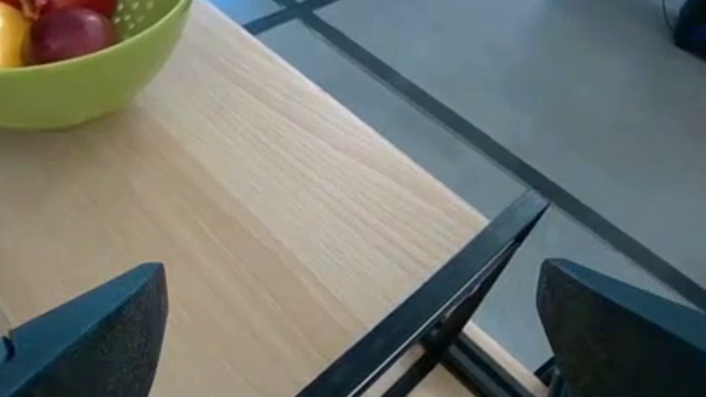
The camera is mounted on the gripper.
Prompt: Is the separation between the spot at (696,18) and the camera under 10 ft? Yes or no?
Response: yes

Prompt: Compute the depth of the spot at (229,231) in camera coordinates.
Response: About 0.8 ft.

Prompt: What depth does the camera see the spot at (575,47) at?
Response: It's 7.4 ft away.

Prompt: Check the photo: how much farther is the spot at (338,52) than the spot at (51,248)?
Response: 5.9 ft, approximately.

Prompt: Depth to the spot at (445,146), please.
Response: I'd say 5.9 ft.

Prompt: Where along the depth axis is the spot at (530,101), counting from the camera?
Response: 6.6 ft, roughly.

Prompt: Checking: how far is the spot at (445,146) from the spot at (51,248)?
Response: Somewhere around 5.4 ft.

